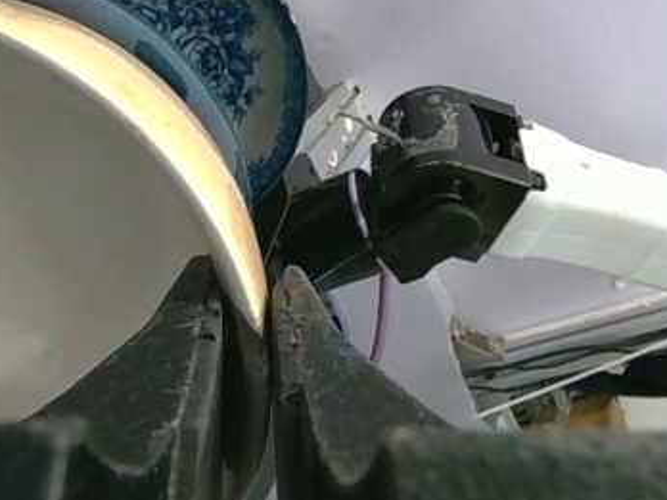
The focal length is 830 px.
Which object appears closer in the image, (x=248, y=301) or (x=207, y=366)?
(x=207, y=366)

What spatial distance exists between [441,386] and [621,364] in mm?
173

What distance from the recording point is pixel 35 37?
0.109 metres

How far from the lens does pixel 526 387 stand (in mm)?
784

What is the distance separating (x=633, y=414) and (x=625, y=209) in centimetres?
286.4

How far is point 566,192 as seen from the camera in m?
0.432

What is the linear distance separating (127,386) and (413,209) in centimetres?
34.0

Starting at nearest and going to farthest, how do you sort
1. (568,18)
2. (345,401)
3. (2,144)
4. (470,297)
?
(345,401)
(2,144)
(568,18)
(470,297)

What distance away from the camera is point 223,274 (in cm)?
11.9

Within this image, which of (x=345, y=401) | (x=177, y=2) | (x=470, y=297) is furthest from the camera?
(x=470, y=297)

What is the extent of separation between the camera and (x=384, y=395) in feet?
0.294

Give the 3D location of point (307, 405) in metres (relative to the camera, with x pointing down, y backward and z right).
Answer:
(0.016, -0.085, -0.003)

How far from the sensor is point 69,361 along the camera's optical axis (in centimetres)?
16.7

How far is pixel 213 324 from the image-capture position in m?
0.112

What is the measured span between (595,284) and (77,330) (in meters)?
0.672

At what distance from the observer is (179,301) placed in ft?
0.392

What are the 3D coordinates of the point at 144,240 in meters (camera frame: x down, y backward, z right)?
(-0.002, -0.154, -0.036)

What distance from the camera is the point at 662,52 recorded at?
26.64 inches

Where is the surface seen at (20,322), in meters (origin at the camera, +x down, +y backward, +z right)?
(0.015, -0.166, -0.064)

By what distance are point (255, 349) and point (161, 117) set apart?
0.036 metres

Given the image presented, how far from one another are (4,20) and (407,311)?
59.4 centimetres

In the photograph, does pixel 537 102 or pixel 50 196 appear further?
pixel 537 102
